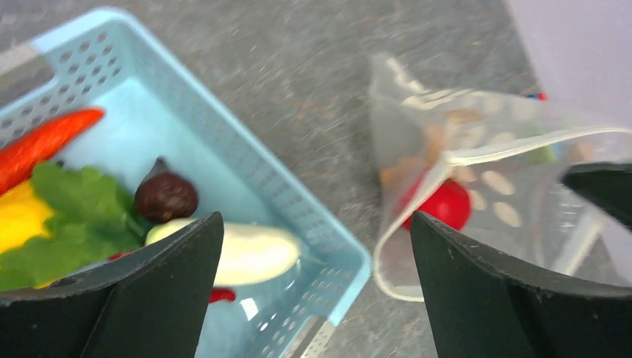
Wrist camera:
Q: If the gripper stays put, does the orange carrot at x=45, y=141 need to shift left to align with it?
A: no
Q: Would the gripper be described as being to the right of the light-blue basket at x=115, y=71?
A: yes
